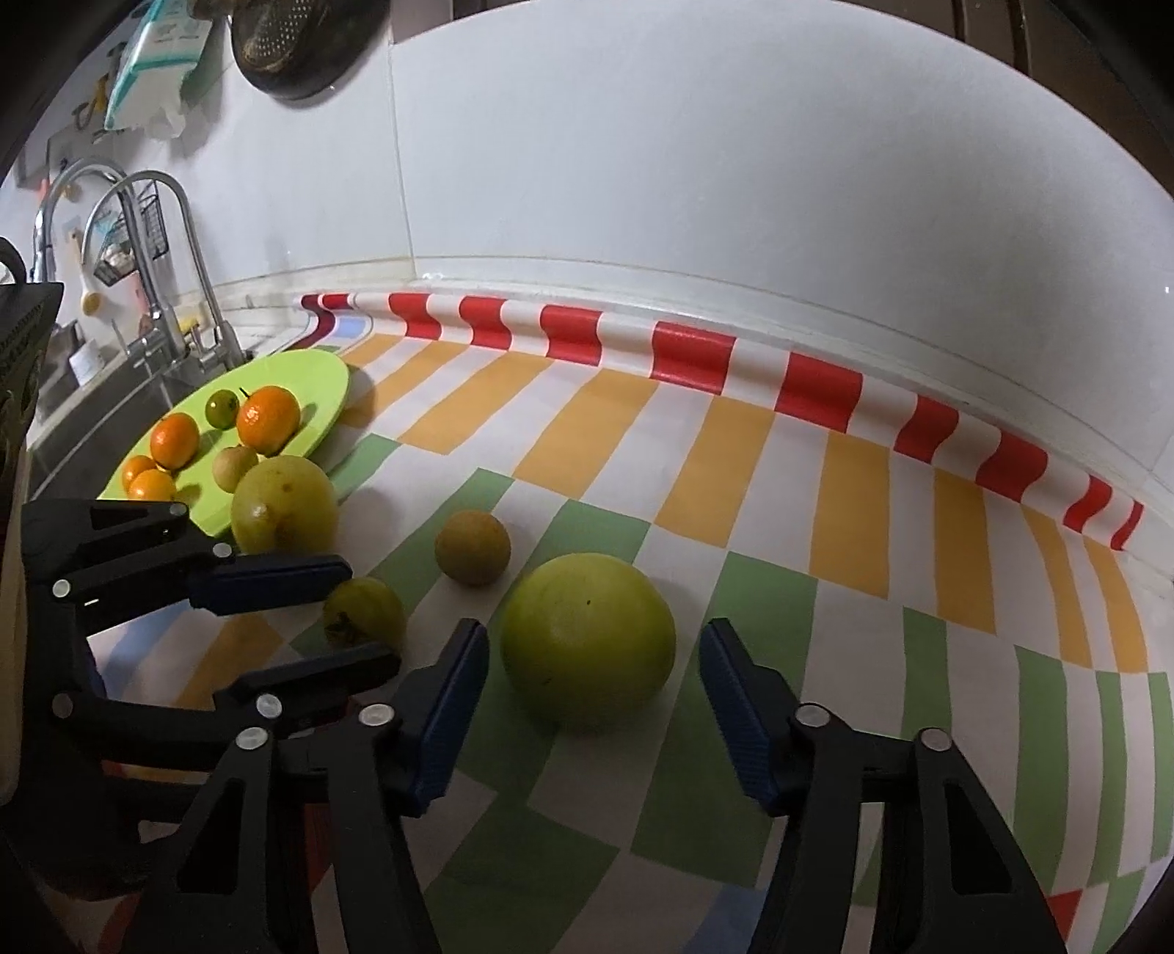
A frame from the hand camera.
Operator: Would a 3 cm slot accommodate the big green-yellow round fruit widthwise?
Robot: no
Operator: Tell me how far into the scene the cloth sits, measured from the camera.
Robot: 21.4 cm
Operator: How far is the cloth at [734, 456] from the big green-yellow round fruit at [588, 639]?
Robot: 14.3 cm
